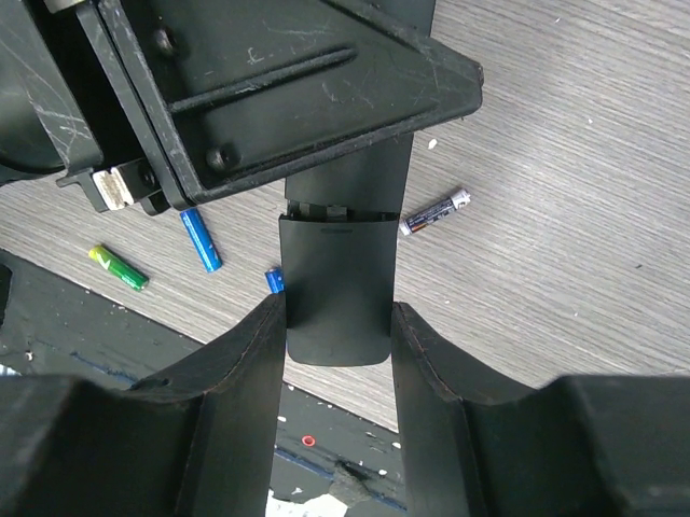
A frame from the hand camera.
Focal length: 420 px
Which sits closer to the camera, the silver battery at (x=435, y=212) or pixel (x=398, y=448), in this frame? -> The silver battery at (x=435, y=212), by the look of it.
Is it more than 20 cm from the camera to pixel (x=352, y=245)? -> no
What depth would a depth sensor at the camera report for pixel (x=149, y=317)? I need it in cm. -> Pixel (x=149, y=317) sits about 30.7 cm away.
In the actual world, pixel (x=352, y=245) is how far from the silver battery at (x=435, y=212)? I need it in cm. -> Somewhere around 11.7 cm.
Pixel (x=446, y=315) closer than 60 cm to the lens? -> yes
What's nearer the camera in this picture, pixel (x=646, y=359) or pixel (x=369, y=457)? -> Pixel (x=646, y=359) is closest.
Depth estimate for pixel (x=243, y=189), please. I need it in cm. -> 10.9 cm from the camera.
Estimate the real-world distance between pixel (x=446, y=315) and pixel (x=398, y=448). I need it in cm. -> Around 11.2 cm, point to point.
